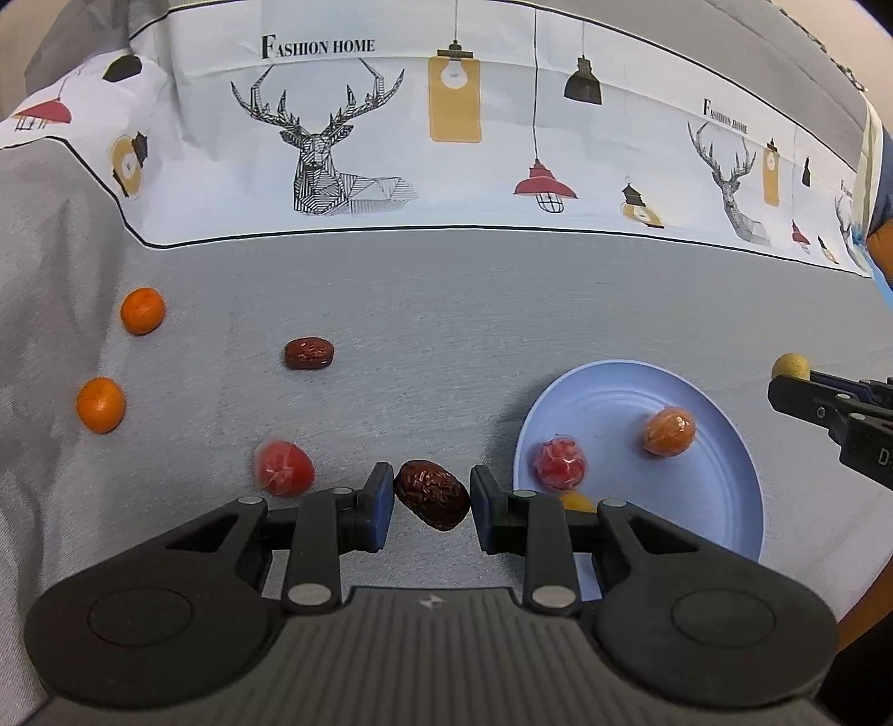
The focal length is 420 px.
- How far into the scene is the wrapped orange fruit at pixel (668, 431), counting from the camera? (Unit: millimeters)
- 253 mm
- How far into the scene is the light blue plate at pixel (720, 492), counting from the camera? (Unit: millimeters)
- 254 mm
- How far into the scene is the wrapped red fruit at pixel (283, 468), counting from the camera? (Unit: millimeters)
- 213 mm
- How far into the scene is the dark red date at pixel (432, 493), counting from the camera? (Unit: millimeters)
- 147 mm
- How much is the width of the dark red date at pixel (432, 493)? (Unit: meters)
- 0.021 m
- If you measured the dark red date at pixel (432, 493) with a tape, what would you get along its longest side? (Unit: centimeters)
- 3.0 cm
